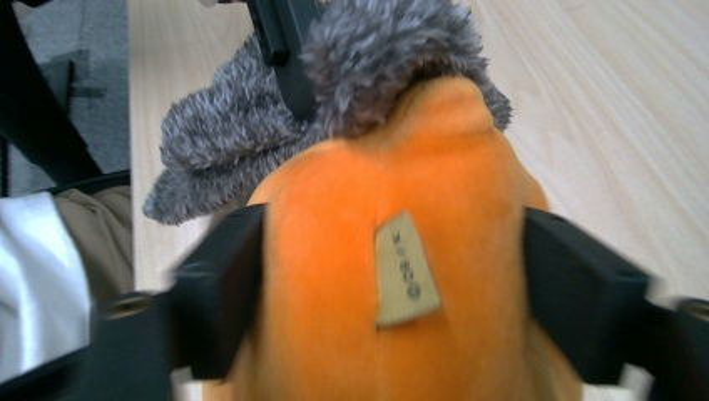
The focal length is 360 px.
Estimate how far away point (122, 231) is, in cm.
27.8
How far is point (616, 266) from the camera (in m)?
0.06
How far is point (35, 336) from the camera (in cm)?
21.8
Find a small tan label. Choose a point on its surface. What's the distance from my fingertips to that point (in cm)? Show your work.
Where the fingertips would meet: at (382, 228), depth: about 11.2 cm
Small tan label: at (405, 269), depth: about 7.3 cm
Ahead = object depth - fingertip depth = 7.3 - 11.2 = -3.9 cm
Right of the fingertips: about 0.1 cm
Down from the fingertips: about 0.5 cm
Total distance = sqrt(ahead^2 + right^2 + down^2) = sqrt((-3.9)^2 + 0.1^2 + 0.5^2) = 3.9 cm
